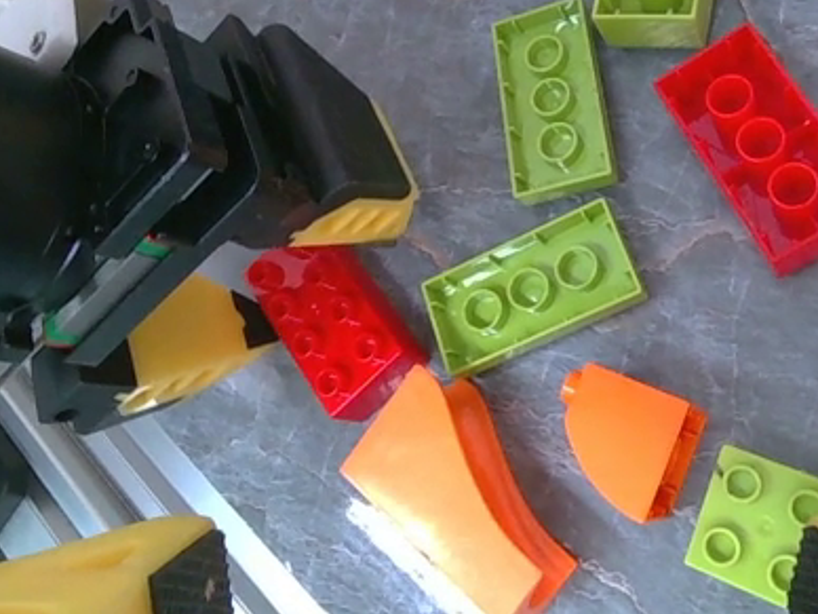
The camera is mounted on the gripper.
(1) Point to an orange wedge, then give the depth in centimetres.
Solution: (458, 492), 21.7 centimetres
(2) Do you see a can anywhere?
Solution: no
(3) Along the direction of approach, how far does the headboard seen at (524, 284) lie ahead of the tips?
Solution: headboard not visible
